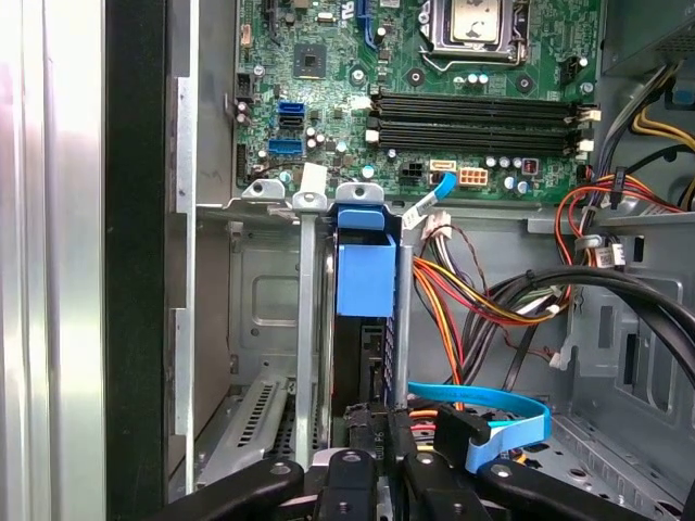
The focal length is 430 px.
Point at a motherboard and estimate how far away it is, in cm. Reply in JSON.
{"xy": [389, 92], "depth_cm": 29.3}
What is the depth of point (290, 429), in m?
0.240
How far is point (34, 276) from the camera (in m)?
0.312
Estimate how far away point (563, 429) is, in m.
0.267
